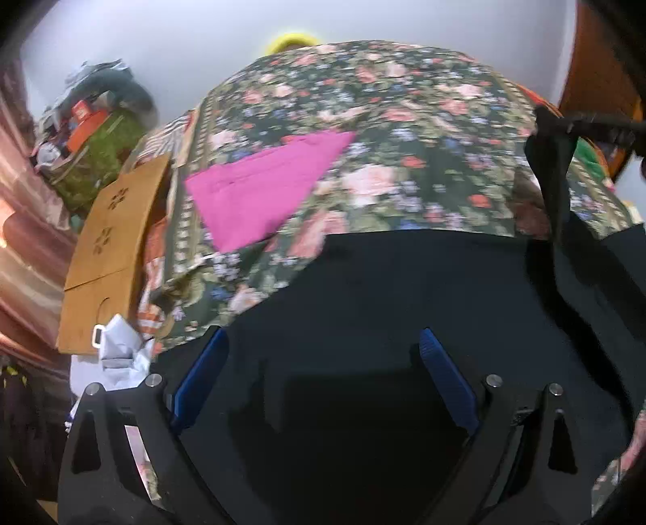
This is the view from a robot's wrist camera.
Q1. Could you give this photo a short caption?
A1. Gripper handling laundry

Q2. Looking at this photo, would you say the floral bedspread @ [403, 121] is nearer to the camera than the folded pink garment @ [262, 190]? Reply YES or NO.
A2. YES

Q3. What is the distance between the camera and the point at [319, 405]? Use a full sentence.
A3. Seen from the camera, the point at [319, 405] lies at a depth of 13.3 cm.

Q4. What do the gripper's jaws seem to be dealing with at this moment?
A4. A large black cloth

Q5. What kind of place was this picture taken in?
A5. On a bed in a bedroom

